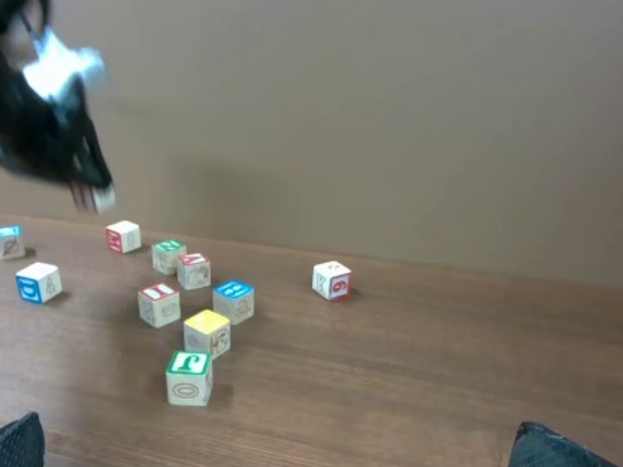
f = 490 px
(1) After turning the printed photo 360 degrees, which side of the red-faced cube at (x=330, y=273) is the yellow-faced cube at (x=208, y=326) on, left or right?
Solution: left
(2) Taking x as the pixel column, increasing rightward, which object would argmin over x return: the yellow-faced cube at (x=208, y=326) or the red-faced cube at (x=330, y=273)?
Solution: the yellow-faced cube
